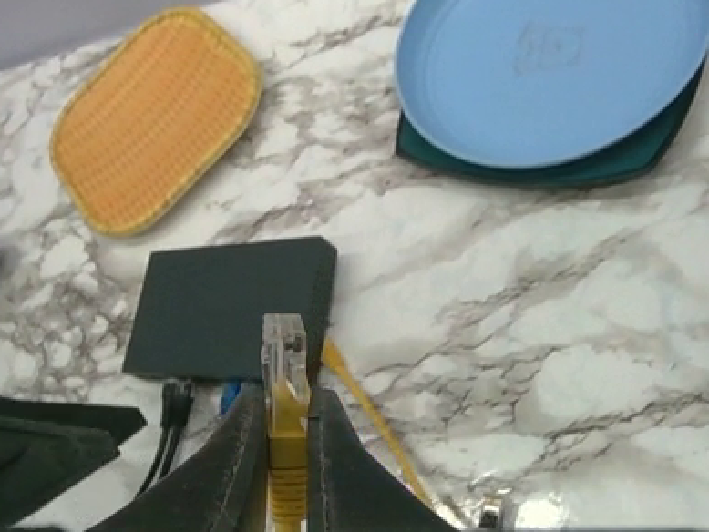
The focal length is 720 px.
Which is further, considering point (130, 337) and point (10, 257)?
point (10, 257)

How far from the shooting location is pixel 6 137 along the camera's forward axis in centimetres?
75.2

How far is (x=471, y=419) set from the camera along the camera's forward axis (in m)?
0.424

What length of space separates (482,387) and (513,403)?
2.1 centimetres

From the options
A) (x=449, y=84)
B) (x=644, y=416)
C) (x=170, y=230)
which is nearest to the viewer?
(x=644, y=416)

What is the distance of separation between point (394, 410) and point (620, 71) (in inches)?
9.94

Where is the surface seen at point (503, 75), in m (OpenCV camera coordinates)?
(0.100, -0.127, 0.494)

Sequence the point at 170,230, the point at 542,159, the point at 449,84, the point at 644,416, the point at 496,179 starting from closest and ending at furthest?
the point at 644,416 → the point at 542,159 → the point at 496,179 → the point at 449,84 → the point at 170,230

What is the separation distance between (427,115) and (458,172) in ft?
0.149

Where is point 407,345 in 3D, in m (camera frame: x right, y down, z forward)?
(0.034, 0.051, 0.462)

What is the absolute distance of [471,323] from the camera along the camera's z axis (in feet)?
1.474

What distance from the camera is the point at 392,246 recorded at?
1.624ft

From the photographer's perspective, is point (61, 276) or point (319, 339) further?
point (61, 276)

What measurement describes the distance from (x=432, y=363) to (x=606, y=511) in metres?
0.131

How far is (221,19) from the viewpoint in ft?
2.205

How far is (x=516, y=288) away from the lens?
1.462 feet

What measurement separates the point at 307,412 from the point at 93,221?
0.511m

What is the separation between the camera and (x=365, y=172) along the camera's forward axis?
0.530m

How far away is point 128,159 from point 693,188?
0.450m

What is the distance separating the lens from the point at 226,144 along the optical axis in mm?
571

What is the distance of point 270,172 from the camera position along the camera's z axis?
1.872 feet

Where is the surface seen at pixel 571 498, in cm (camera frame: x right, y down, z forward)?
(11.7, 12.6, 38.4)

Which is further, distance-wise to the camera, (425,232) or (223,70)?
(223,70)
